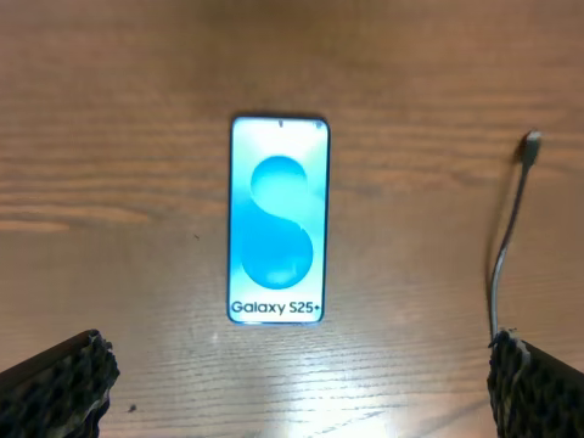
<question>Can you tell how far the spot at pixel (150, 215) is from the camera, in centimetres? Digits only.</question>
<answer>30.2</answer>
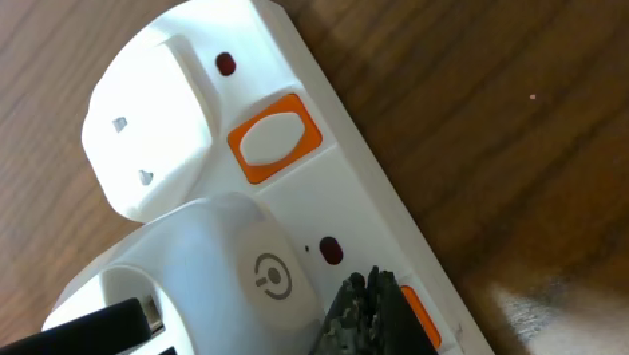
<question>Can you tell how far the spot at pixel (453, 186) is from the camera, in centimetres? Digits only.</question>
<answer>11.1</answer>
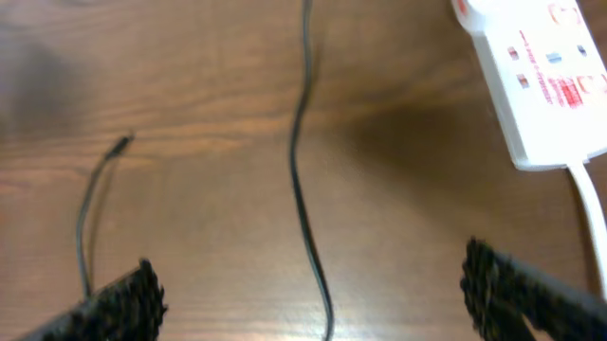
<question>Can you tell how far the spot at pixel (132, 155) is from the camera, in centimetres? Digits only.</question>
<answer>31.1</answer>
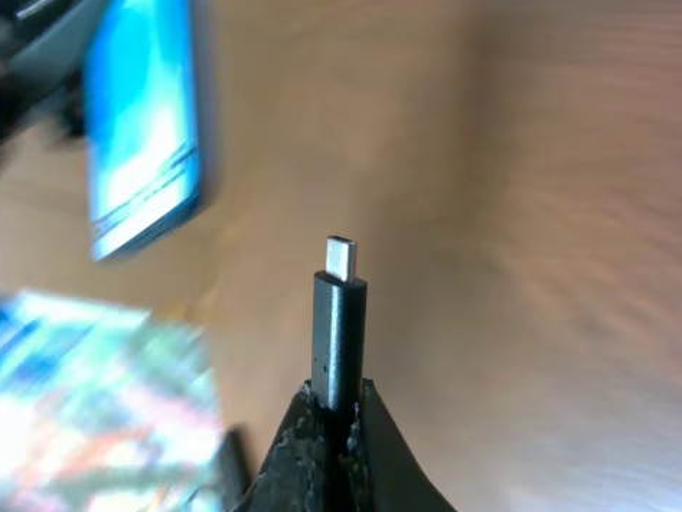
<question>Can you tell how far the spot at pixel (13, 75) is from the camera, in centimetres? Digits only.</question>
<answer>19.1</answer>
